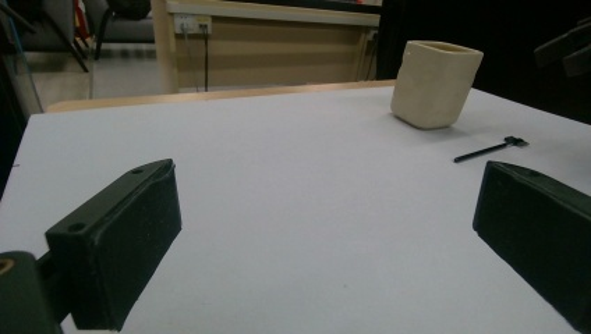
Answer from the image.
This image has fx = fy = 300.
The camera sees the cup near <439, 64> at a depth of 38.3 centimetres.
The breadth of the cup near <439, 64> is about 9.8 centimetres.
